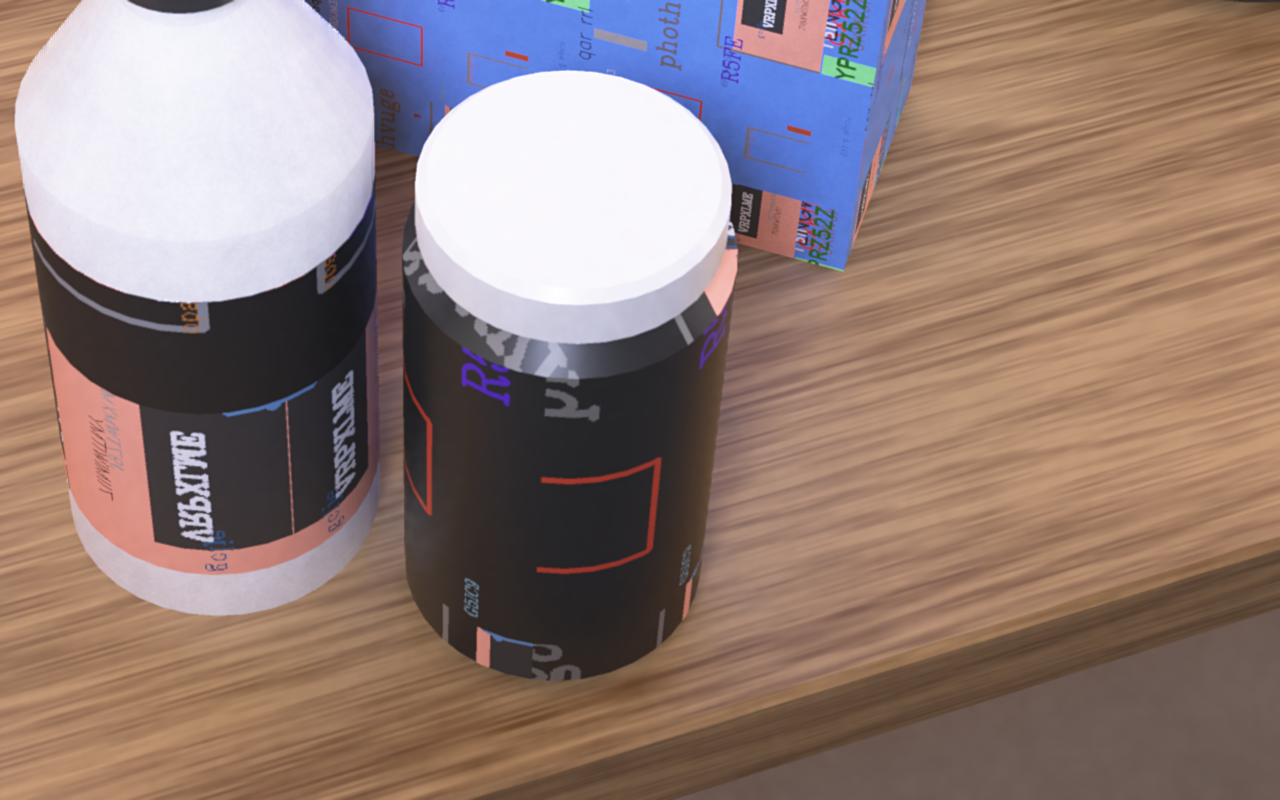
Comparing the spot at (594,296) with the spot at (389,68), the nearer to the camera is the spot at (594,296).
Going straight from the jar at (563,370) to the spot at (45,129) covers 105 mm.
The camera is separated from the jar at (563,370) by 572 mm.
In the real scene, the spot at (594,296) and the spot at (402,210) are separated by 186 mm, point to point.
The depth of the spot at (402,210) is 738 mm.
